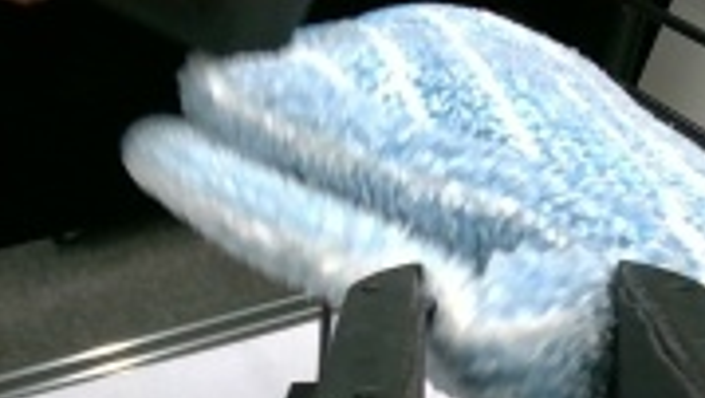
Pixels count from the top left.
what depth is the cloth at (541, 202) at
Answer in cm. Depth: 11.5cm.
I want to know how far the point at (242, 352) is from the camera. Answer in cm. 50.7cm from the camera.
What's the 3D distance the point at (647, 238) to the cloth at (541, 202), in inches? Approximately 0.6in.
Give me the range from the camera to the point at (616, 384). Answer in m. The point at (616, 384) sits about 0.096m away.
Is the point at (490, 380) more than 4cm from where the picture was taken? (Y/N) Y
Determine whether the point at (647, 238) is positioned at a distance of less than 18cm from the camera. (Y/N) Y
